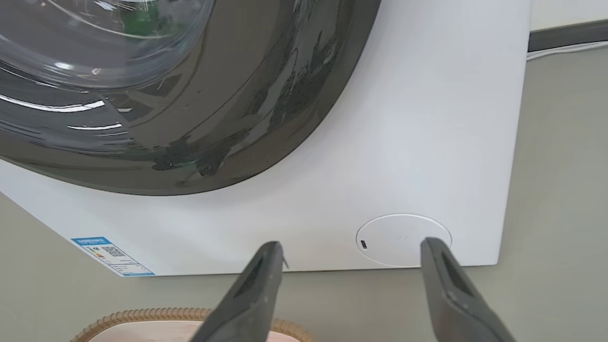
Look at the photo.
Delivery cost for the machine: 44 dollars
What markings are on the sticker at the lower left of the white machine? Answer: It has blue bands at its ends and a square black-and-white code on a pale background.
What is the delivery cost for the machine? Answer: 44 dollars
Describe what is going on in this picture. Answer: A gripper with two dark fingers is in front of a white front-loading washing machine with a dark, glossy round door. A round cover and a sticker are on the lower part of the machine. Part of a basket with a braided rim shows at the bottom, on a plain greyish floor.
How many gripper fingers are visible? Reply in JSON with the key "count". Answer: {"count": 2}
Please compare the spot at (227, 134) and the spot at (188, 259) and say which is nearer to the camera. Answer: spot at (227, 134)
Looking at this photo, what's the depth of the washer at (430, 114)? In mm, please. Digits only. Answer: 228
